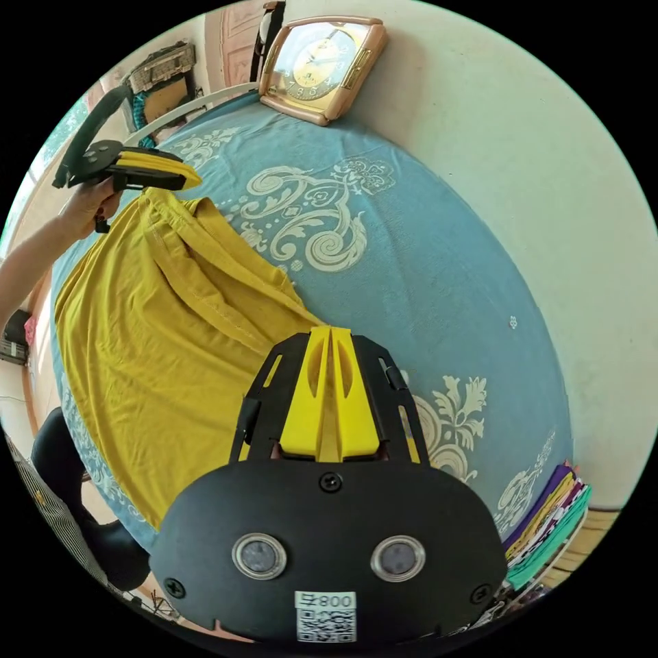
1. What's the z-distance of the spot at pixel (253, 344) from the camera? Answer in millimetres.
189 mm
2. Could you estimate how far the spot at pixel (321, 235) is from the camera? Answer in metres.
0.231 m
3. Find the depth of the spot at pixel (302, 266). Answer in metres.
0.221 m
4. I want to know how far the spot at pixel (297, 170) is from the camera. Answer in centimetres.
24.9 cm
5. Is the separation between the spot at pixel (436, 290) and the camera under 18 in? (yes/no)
yes
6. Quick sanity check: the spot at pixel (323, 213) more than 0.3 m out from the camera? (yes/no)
no
